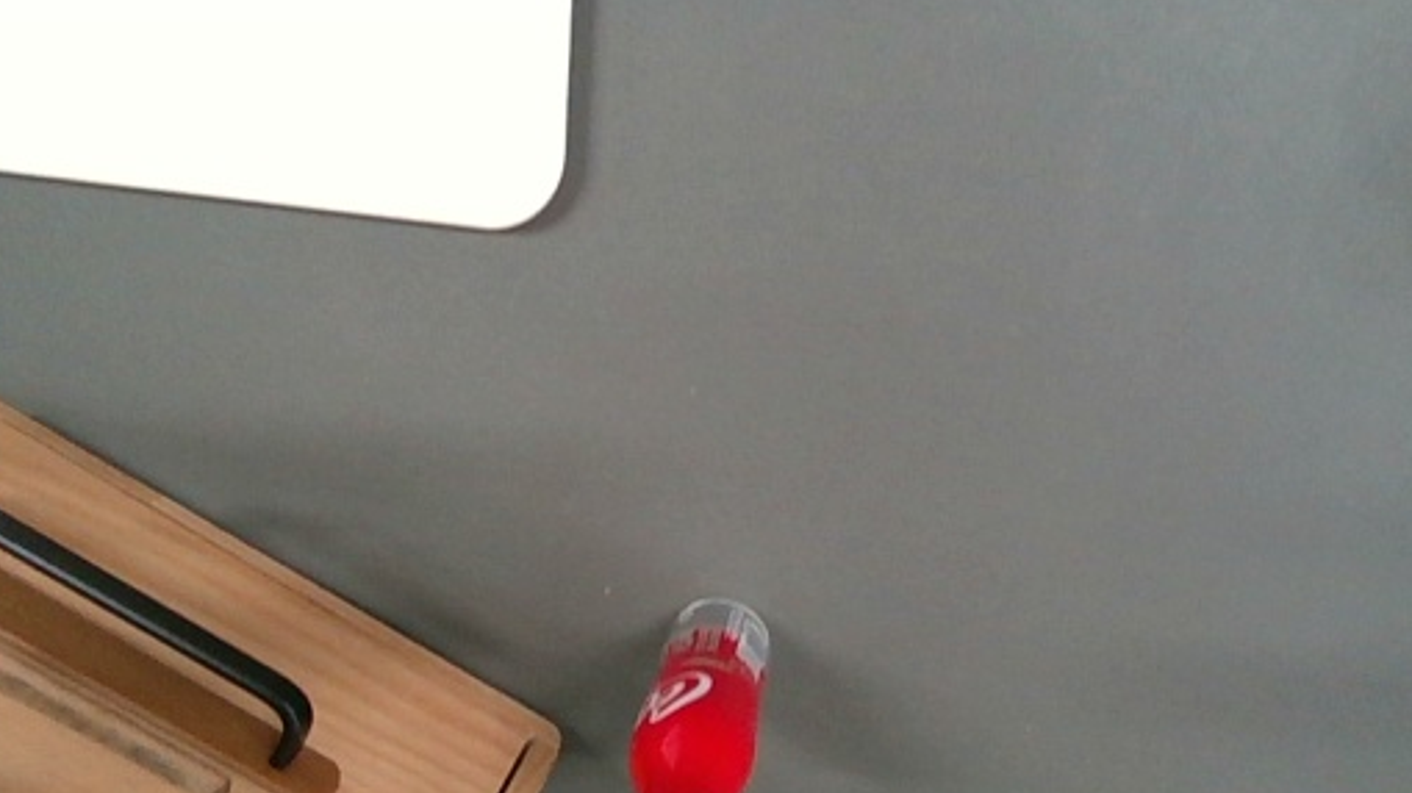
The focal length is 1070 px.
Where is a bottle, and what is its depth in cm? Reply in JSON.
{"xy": [697, 747], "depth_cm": 42.7}
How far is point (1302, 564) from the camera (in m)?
0.520
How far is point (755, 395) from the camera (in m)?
0.504
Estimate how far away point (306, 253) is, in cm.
49.1
